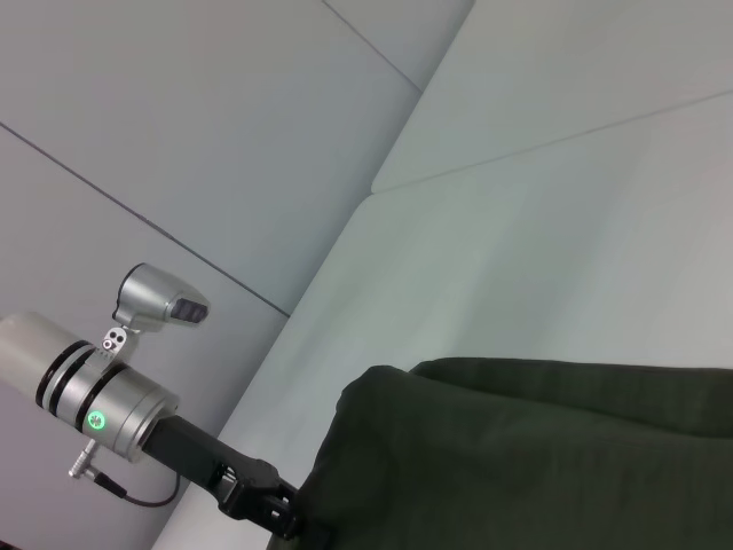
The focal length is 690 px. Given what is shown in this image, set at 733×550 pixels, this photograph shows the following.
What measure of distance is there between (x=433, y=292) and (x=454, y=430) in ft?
0.690

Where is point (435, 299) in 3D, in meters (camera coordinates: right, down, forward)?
(0.060, 0.020, 0.657)

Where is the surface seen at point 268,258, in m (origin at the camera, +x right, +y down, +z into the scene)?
(-0.145, -0.027, 0.964)

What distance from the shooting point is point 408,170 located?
92.2 cm

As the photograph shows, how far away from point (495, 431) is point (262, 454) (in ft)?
1.253

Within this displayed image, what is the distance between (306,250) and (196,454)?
505 mm

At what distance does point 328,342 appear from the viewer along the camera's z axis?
798mm

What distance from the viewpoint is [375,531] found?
486 mm

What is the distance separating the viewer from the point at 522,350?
509mm

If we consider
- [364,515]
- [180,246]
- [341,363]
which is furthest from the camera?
[180,246]

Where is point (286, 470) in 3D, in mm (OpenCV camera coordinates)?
(-86, 192, 695)

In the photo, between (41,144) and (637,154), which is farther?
(41,144)

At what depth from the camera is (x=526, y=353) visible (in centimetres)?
50.5

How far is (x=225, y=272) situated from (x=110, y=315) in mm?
154

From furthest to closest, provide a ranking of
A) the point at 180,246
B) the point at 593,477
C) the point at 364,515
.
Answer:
the point at 180,246 > the point at 364,515 > the point at 593,477

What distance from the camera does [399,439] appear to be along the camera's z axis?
512 millimetres

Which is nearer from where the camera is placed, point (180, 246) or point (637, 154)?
point (637, 154)

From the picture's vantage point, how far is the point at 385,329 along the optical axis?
70.4 centimetres

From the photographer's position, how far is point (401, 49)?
3.501 feet

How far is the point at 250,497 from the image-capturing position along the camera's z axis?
1.652 feet

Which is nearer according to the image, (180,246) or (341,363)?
(341,363)

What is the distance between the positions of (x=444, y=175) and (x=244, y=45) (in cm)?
35.0

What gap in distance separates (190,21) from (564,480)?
2.520ft
